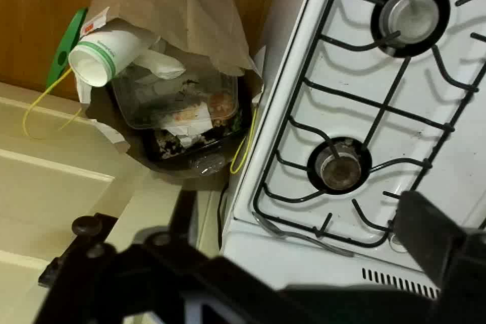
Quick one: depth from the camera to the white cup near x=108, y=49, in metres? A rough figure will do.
0.53 metres
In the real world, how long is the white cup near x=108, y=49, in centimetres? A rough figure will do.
12 centimetres
